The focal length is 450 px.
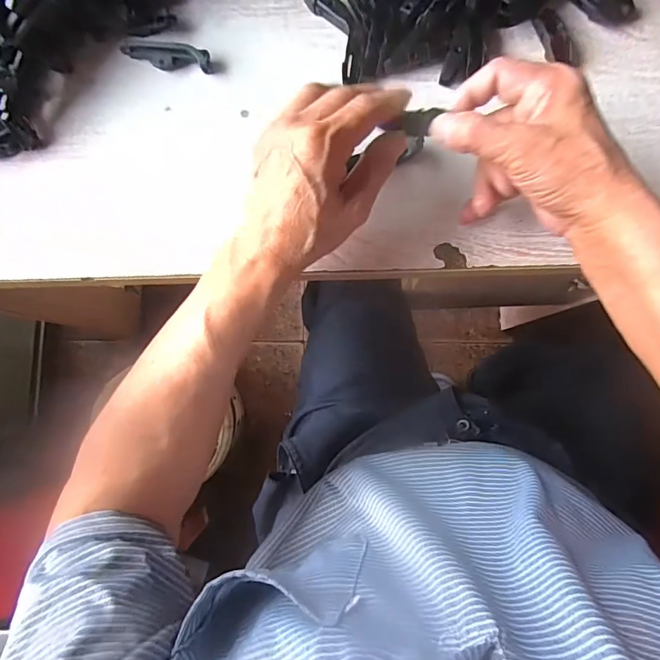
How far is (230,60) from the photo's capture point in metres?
0.385

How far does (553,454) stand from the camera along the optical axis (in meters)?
0.443

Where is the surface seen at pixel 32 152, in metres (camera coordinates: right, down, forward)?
(-0.248, -0.148, 0.377)

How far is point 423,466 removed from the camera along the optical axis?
35.7cm

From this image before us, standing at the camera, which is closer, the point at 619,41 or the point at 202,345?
the point at 202,345

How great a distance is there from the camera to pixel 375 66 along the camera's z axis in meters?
0.370

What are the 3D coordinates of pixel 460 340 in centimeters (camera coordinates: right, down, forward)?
(32.0, 2.5, 111.0)

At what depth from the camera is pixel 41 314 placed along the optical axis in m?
0.746

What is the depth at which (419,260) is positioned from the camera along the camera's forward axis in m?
0.362

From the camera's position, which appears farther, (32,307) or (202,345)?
(32,307)

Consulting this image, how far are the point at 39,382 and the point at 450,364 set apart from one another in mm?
1000

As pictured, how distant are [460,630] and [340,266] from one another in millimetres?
249

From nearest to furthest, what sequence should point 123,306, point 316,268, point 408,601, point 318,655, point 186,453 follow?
point 318,655
point 408,601
point 186,453
point 316,268
point 123,306

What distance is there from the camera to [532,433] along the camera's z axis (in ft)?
1.453

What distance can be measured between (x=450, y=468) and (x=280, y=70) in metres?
0.358

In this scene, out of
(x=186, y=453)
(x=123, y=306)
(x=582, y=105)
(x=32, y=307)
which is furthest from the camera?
(x=123, y=306)

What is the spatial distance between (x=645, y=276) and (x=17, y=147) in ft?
1.538

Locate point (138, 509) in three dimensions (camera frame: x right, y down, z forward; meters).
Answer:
(-0.125, 0.117, 0.296)

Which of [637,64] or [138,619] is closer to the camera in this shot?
[138,619]

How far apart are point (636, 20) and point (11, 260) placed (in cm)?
57.3

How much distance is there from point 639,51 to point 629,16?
0.098ft

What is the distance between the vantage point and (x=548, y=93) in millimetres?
273

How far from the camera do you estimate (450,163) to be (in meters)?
0.368
